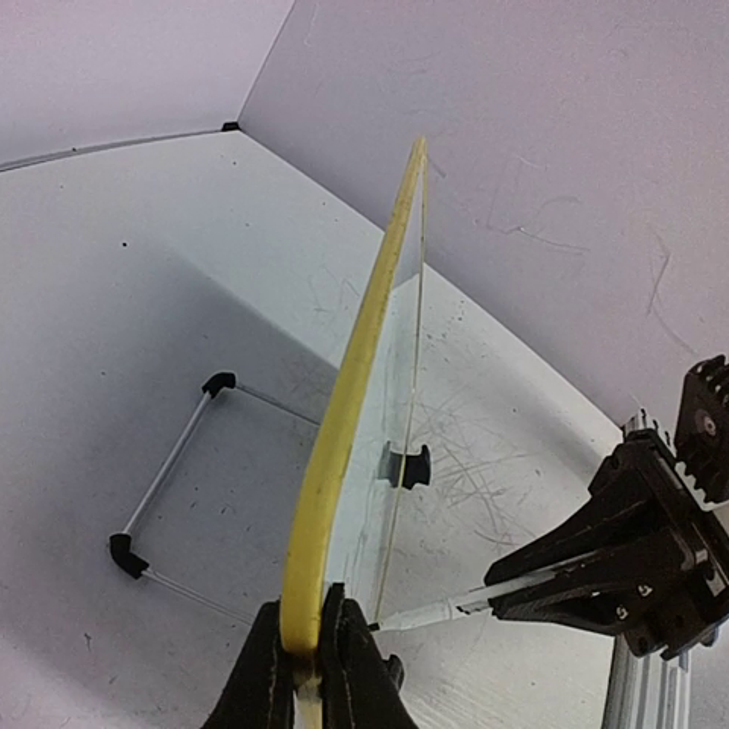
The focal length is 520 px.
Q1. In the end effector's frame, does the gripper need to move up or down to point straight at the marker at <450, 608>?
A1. The gripper should go down.

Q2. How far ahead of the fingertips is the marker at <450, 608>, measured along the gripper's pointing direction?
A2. The marker at <450, 608>: 6.1 centimeters.

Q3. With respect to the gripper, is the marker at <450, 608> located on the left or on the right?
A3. right

